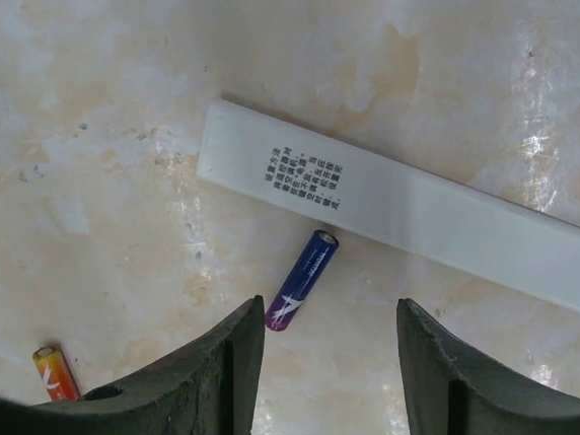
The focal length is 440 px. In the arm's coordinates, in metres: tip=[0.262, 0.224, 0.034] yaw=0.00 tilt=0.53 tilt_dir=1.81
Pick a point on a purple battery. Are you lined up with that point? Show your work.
Purple battery: pixel (321, 245)
Spot straight below the gripper: (338, 281)
Gap right in the picture: about -0.006 m
Gap up in the picture: about 0.017 m
Picture right, in the arm's axes = (cos(yaw), sin(yaw)) = (cos(0.00), sin(0.00)) = (1.000, 0.000)
Picture up, in the arm's axes = (-sin(yaw), cos(yaw)) = (0.000, 1.000)
Move = gap right * picture right + gap up * picture up = -0.006 * (1.000, 0.000) + 0.017 * (0.000, 1.000) = (-0.006, 0.017) m
New position = tip + move = (0.262, 0.224) + (-0.006, 0.017) = (0.256, 0.241) m
Distance to move = sqrt((-0.006)^2 + 0.017^2) = 0.018 m
Lined up (within 0.02 m)? 0.018 < 0.02, so yes
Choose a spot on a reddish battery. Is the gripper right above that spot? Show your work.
Reddish battery: pixel (50, 362)
Spot straight below the gripper: (338, 281)
Gap right in the picture: about -0.129 m
Gap up in the picture: about -0.045 m
Picture right, in the arm's axes = (cos(yaw), sin(yaw)) = (cos(0.00), sin(0.00)) = (1.000, 0.000)
Picture up, in the arm's axes = (-sin(yaw), cos(yaw)) = (0.000, 1.000)
Move = gap right * picture right + gap up * picture up = -0.129 * (1.000, 0.000) + (-0.045) * (0.000, 1.000) = (-0.129, -0.045) m
New position = tip + move = (0.262, 0.224) + (-0.129, -0.045) = (0.133, 0.179) m
Distance to move = sqrt((-0.129)^2 + (-0.045)^2) = 0.137 m
Lined up (within 0.02 m)? 0.137 >= 0.02, so no
